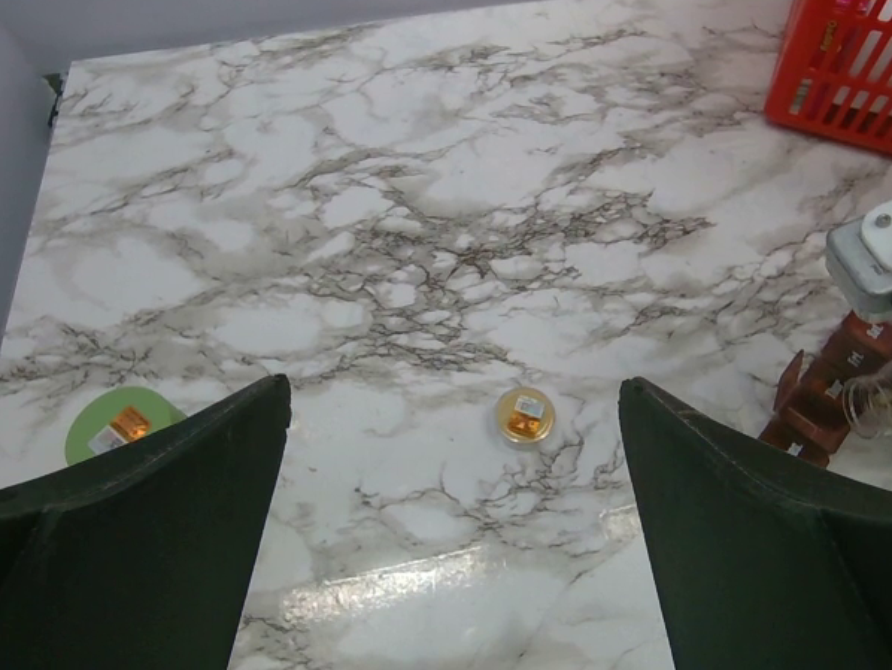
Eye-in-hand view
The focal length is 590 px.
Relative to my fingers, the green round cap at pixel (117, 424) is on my left.
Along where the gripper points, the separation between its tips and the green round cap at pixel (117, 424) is 2.3 inches.
